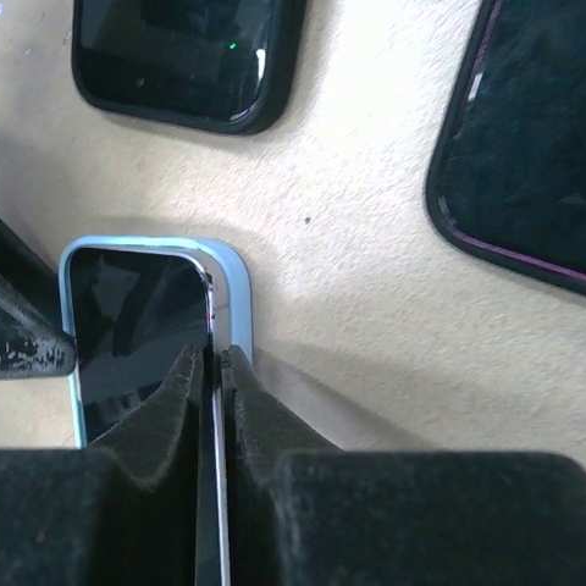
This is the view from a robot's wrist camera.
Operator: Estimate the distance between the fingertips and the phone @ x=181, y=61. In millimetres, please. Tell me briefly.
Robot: My estimate: 81 millimetres.
